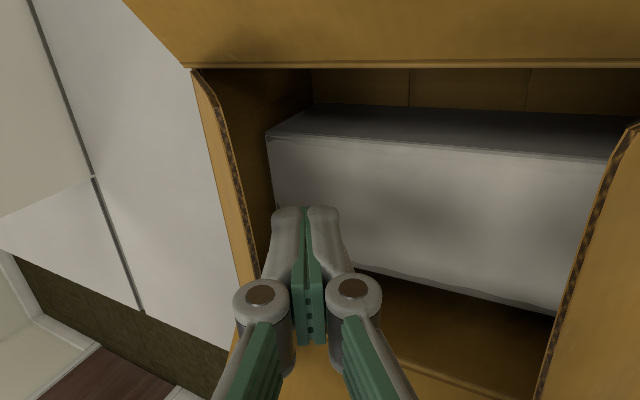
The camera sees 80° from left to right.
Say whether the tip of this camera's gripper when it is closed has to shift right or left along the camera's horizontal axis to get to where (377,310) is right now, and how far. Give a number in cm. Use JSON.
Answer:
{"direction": "right", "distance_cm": 1.9}

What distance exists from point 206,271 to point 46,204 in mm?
273

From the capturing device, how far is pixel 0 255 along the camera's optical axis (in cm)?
283.8

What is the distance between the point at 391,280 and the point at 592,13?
6.40 inches

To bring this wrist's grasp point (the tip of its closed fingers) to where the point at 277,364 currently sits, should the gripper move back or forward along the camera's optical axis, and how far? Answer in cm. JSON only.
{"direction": "back", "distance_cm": 3.8}

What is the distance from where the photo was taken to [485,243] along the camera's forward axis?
0.17 meters

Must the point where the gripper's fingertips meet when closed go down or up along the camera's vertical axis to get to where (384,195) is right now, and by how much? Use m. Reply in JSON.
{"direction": "up", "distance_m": 0.021}

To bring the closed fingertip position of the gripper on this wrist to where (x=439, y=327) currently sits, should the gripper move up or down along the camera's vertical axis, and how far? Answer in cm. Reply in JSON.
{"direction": "down", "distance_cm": 4.3}

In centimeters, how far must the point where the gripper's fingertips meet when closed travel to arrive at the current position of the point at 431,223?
6.7

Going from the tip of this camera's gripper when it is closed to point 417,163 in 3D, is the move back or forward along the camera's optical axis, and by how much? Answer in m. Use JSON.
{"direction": "forward", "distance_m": 0.027}

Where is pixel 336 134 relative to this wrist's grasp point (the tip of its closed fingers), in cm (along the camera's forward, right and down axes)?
(4.4, 1.2, -5.0)

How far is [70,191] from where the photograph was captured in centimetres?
45.5

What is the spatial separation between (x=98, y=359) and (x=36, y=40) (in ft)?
10.16

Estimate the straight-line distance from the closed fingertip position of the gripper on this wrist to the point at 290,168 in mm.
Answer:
71

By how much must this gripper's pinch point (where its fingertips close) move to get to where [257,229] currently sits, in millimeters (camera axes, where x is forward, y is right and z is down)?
(74, -30, -3)

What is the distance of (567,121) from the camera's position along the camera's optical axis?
0.17 meters

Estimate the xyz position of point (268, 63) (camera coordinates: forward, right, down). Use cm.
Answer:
(13.1, -1.8, -4.7)

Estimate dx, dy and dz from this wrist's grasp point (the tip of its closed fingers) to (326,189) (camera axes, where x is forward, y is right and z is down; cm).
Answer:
(5.6, 0.8, -2.4)

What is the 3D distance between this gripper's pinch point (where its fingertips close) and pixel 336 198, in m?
0.06

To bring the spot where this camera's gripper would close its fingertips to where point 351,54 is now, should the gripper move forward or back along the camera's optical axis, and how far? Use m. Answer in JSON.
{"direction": "back", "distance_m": 0.021}
